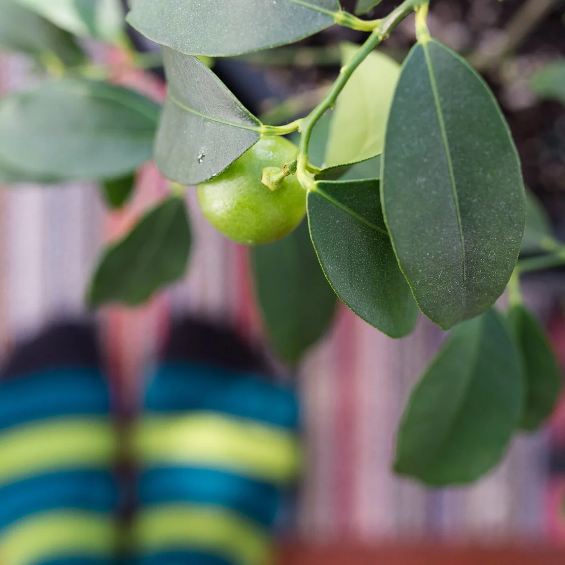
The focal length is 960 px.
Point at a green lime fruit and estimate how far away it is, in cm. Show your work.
Position in the image: (253, 197)
Endpoints: (222, 233), (296, 149)
Apparent size = sqrt((296 - 222)^2 + (233 - 149)^2) = 112 px
Actual size ≈ 2.9 cm
Distance = focal length * actual size / apparent size = 960 * 2.9 / 112 = 24.9 cm
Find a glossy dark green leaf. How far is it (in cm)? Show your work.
Position in the image: (451, 187)
Endpoints: (435, 42), (465, 318)
Apparent size = sqrt((465 - 435)^2 + (318 - 42)^2) = 278 px
Actual size ≈ 6.3 cm
Distance = focal length * actual size / apparent size = 960 * 6.3 / 278 = 21.8 cm
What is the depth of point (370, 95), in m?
0.300
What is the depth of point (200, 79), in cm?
23.8
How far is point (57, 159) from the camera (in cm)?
33.3
